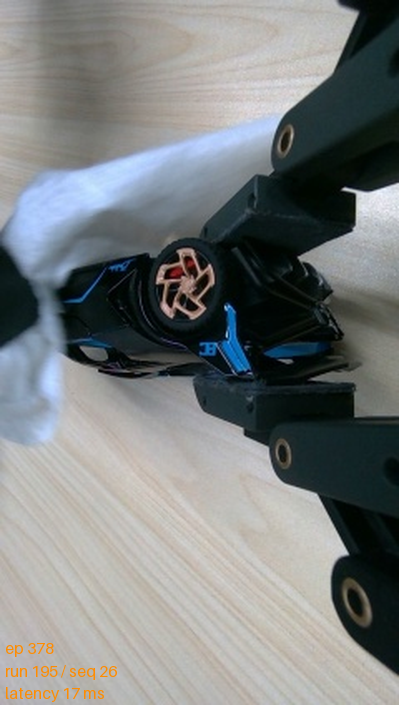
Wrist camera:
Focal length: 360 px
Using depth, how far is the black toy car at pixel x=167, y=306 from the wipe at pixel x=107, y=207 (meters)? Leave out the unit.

0.044

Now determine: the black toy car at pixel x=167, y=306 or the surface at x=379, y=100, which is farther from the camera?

black toy car at pixel x=167, y=306

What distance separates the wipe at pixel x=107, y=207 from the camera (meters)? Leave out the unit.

0.099

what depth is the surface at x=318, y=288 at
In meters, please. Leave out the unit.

0.082

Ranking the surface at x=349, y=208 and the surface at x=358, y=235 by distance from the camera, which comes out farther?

surface at x=358, y=235

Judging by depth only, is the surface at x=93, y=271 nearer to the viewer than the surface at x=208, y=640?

Yes.

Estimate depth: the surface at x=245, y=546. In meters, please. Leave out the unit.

0.150

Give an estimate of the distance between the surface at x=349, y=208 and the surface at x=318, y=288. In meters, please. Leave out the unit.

0.018

